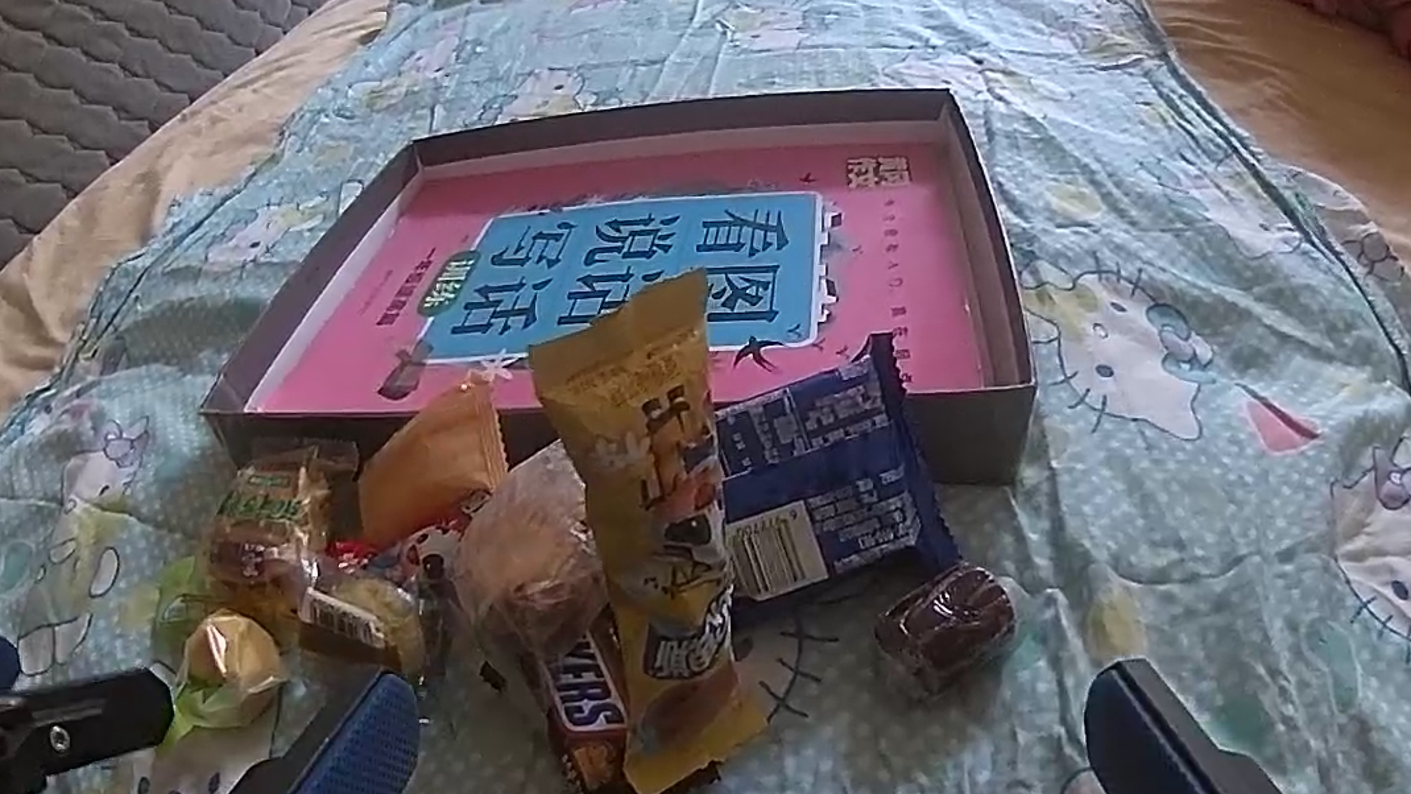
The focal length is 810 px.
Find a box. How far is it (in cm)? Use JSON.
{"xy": [1012, 358], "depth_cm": 25.1}
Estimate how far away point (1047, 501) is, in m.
0.232
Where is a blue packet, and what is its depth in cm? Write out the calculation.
Position in the image: (834, 489)
Edge pixels: (790, 389), (848, 574)
Span in the image = sqrt((848 - 790)**2 + (574 - 389)**2) = 194 px
Physical span ~ 4.9 cm
Depth = focal length * physical span / span in the image = 810 * 4.9 / 194 = 20.5 cm
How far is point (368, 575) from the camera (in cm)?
21.2
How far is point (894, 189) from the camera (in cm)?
36.4
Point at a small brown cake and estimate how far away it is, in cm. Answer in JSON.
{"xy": [944, 608], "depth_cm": 19.2}
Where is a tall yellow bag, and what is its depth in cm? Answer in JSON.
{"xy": [656, 489], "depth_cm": 15.1}
